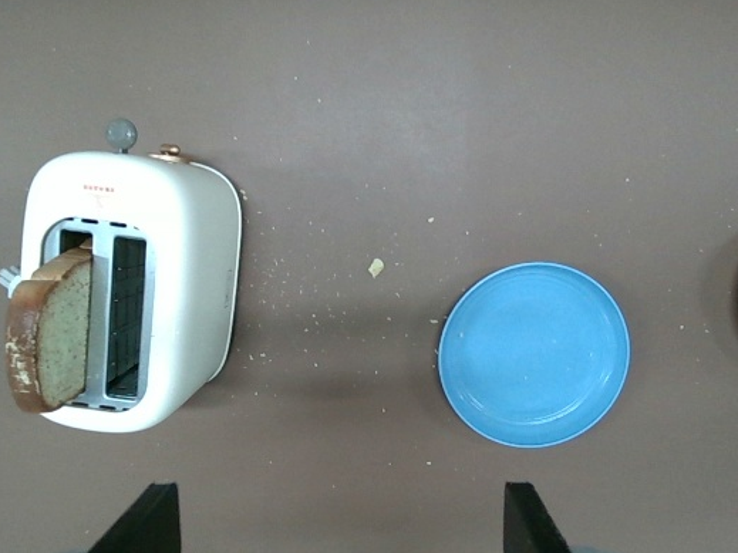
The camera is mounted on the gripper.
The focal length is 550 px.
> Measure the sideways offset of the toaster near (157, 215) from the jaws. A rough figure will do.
16cm left.
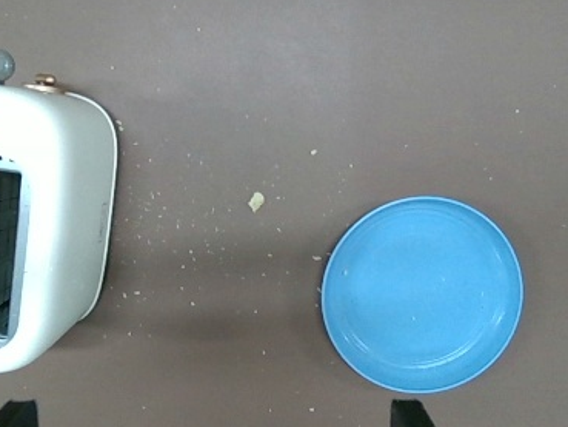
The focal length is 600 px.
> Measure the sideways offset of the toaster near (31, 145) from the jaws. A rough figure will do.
15cm left.
